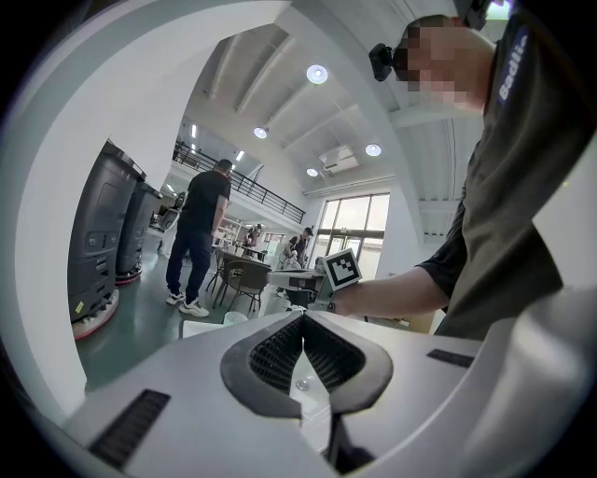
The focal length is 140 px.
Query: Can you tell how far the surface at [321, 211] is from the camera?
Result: Approximately 6701mm.
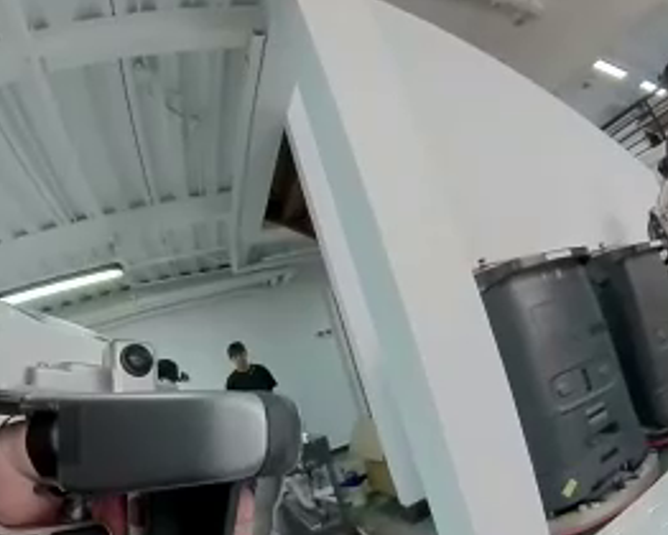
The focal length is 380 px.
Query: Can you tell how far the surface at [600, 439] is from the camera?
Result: Approximately 1069mm.
